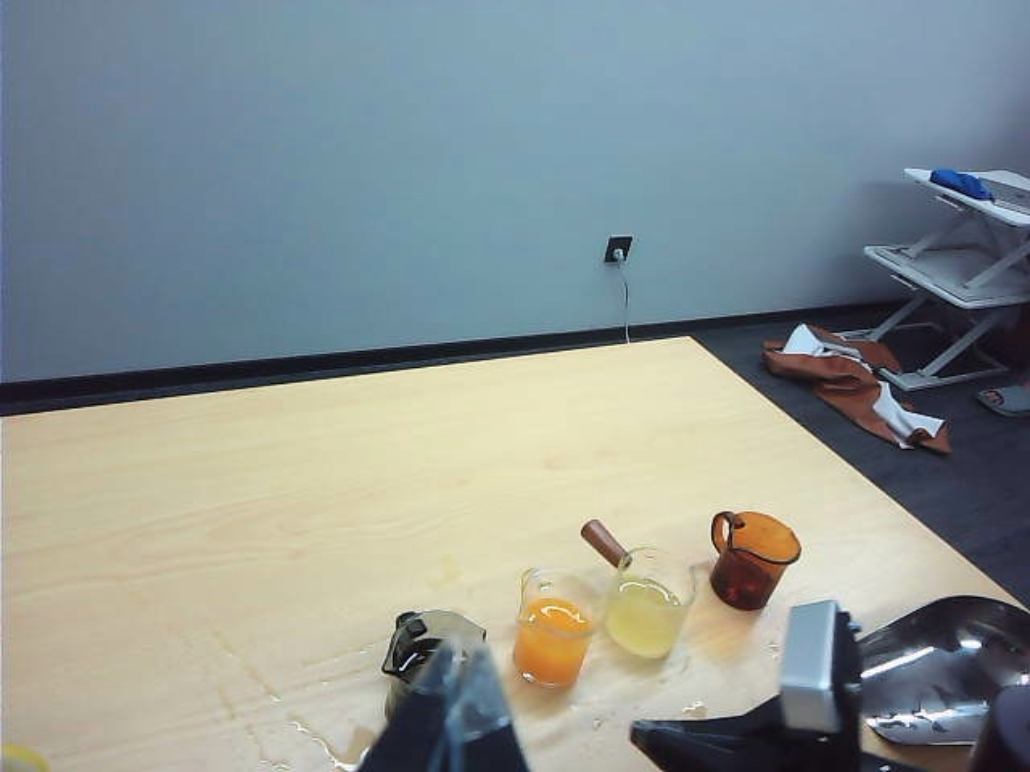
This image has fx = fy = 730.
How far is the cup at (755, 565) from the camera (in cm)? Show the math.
Actual span ≈ 7.9 cm
Edge pixels: (754, 609), (757, 512)
Span in pixels = √((757 - 754)² + (609 - 512)²) = 97 px
Depth = focal length · actual span / span in pixels = 730 · 7.9 / 97 = 59.5 cm
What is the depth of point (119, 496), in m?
0.586
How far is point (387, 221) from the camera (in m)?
1.952
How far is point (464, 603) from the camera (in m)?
0.559
